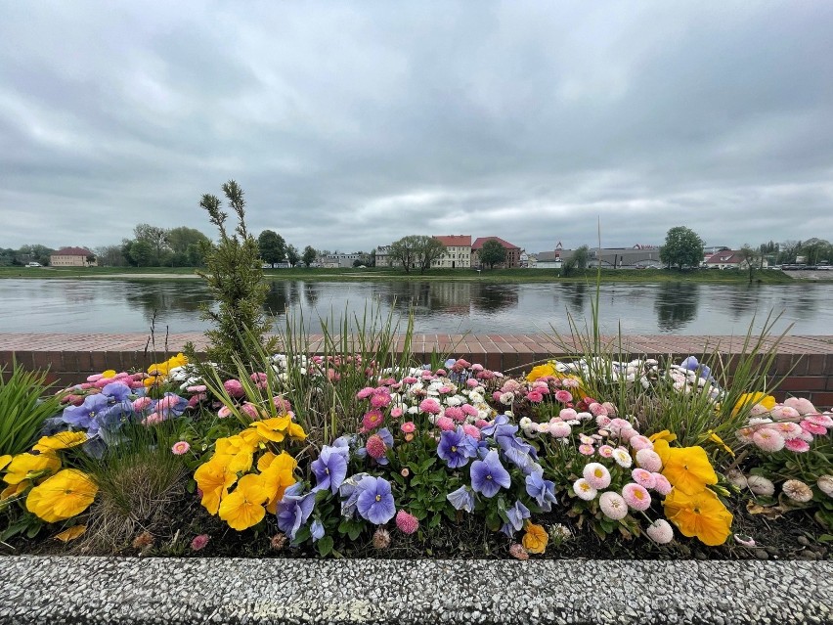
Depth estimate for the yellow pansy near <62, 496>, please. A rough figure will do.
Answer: approximately 441 mm
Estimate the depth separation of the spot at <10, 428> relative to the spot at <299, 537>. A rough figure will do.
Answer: approximately 80 mm
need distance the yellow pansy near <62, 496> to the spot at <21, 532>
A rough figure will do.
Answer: approximately 66 mm
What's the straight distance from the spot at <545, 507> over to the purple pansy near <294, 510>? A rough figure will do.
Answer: approximately 246 mm
